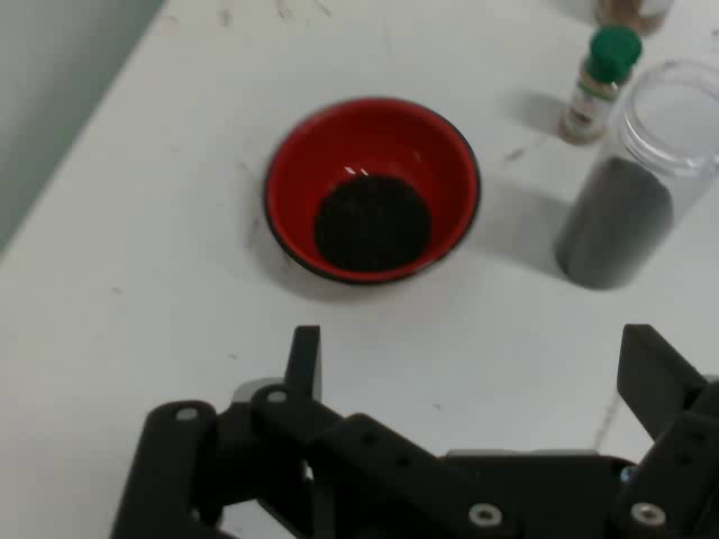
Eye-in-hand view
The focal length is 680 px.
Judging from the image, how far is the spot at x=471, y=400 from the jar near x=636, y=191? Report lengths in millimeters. 180 mm
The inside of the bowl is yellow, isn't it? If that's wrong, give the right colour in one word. Red
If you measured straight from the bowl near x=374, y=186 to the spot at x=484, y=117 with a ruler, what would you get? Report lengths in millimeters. 117 mm
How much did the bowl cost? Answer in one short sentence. I can't tell the bowl's price from a photo.
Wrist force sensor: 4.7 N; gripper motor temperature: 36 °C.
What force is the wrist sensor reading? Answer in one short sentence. The wrist force sensor reads 4.7 N.
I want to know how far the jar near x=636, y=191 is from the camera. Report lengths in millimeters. 381 mm
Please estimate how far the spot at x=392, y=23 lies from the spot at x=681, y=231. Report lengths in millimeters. 305 mm
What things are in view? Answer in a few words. Bowl, jar, small bottles, gripper, table.
